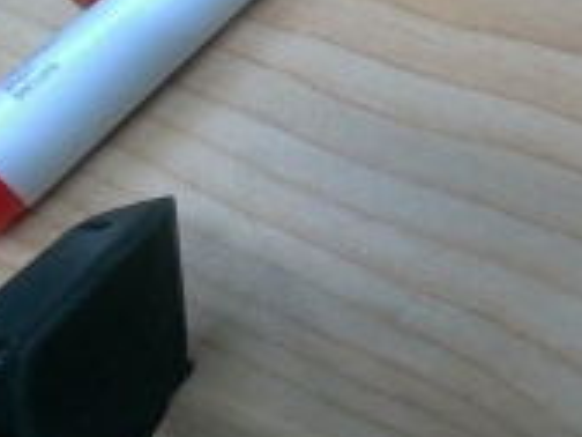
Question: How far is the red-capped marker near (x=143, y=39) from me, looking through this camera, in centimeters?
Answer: Estimated at 11.7 cm.

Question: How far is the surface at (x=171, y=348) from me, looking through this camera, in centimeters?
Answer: It's about 9.5 cm away.

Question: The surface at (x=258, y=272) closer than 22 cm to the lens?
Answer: Yes

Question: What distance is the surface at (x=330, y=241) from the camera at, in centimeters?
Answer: 11.1 cm.

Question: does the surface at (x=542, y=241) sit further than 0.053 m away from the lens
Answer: Yes

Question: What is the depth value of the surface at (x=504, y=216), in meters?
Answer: Roughly 0.109 m from the viewpoint.

